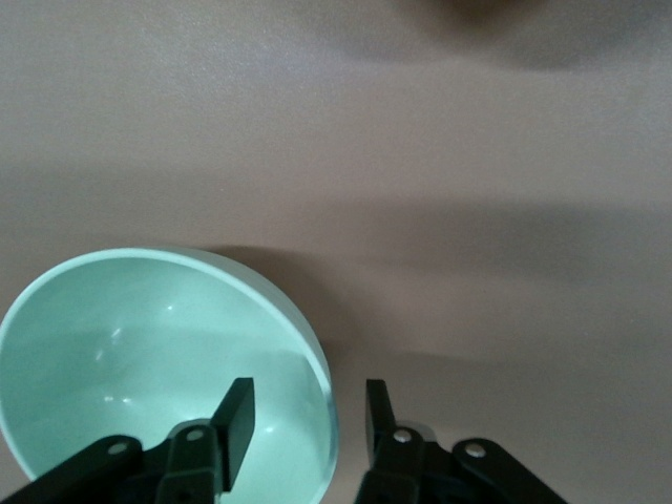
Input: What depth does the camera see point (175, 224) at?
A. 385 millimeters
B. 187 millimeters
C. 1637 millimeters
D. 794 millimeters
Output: B
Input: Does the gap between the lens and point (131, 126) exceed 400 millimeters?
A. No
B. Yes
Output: A
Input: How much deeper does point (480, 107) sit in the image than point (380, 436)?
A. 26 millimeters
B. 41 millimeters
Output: B
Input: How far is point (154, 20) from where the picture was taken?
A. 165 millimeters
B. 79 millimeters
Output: A
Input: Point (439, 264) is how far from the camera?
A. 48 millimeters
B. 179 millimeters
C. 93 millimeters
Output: B
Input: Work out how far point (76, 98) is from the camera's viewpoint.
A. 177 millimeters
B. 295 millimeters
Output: A
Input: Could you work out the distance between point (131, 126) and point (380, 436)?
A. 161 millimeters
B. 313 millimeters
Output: A
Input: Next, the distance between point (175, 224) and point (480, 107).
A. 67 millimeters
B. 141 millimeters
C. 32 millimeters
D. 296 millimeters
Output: B
